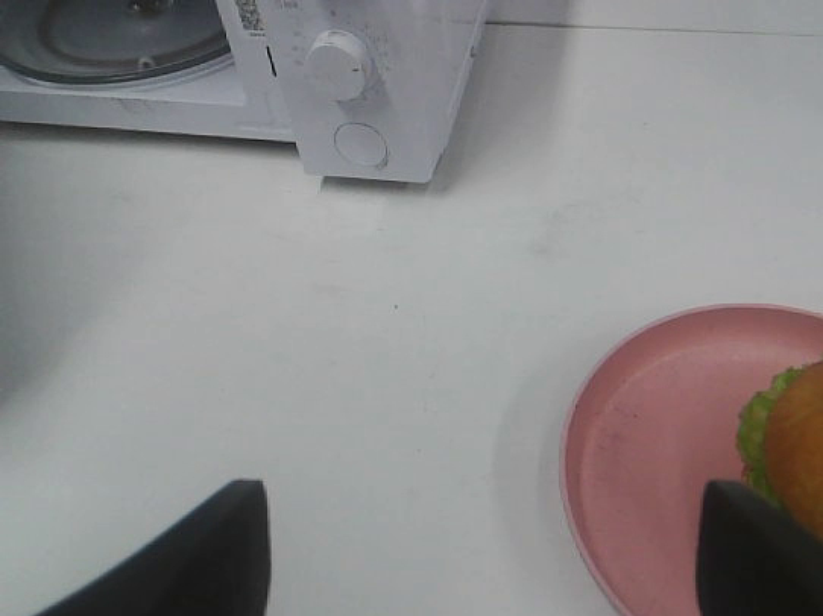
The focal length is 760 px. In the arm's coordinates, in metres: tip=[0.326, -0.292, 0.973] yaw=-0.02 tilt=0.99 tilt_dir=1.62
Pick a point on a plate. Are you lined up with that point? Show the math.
Plate: pixel (653, 440)
Where the gripper would land, going straight down: below the picture
Gap right in the picture ≈ 0.070 m
Gap up in the picture ≈ 0.141 m
Picture right, in the arm's axes = (cos(yaw), sin(yaw)) = (cos(-0.02), sin(-0.02)) = (1.000, -0.020)
Picture up, in the arm's axes = (-sin(yaw), cos(yaw)) = (0.020, 1.000)
Move = gap right × picture right + gap up × picture up = 0.070 × (1.000, -0.020) + 0.141 × (0.020, 1.000) = (0.073, 0.140) m
New position = tip + move = (0.326, -0.292) + (0.073, 0.140) = (0.399, -0.152) m
Distance to move = √(0.073² + 0.140²) = 0.158 m
Lined up (within 0.02 m)? 0.158 ≥ 0.02, so no
